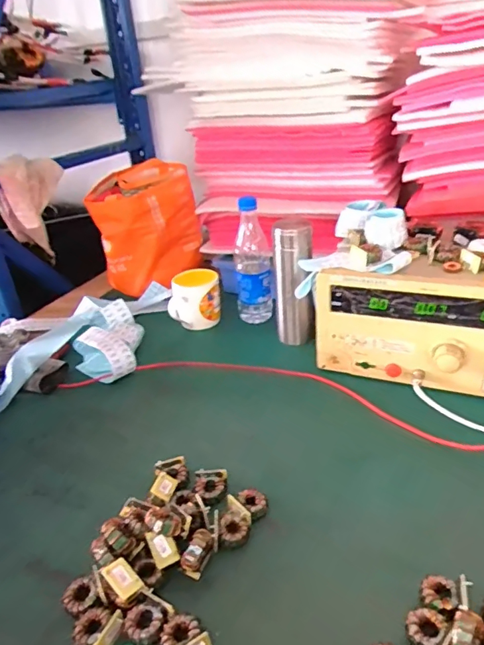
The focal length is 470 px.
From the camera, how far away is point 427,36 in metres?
0.820

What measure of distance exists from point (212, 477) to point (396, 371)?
30.5 cm

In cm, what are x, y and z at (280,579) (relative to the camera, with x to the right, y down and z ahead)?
(3.8, 25.0, 45.8)

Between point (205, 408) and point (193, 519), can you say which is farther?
point (205, 408)

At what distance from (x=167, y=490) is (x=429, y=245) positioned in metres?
0.481

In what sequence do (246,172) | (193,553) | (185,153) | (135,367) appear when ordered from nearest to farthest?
1. (193,553)
2. (135,367)
3. (246,172)
4. (185,153)

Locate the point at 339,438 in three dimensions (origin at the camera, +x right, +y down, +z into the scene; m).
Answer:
(0.118, 0.140, 0.568)

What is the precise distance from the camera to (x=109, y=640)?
1.313ft

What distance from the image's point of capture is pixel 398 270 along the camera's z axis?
24.25 inches

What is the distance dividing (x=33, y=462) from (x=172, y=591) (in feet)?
0.858

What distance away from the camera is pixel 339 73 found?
83.7 centimetres

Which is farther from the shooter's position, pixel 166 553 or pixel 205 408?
pixel 205 408

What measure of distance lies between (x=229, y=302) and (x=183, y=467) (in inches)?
16.51

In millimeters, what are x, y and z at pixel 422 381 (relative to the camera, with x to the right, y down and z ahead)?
(246, 80, 641)

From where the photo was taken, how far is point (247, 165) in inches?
39.38

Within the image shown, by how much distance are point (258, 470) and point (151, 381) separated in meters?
0.241

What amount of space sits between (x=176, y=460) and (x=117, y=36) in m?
1.033

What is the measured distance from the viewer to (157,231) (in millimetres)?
909

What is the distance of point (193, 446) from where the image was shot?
0.652m

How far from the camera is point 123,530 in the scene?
45.8cm

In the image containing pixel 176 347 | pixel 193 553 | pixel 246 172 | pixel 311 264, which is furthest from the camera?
pixel 246 172

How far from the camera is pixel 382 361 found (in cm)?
67.3
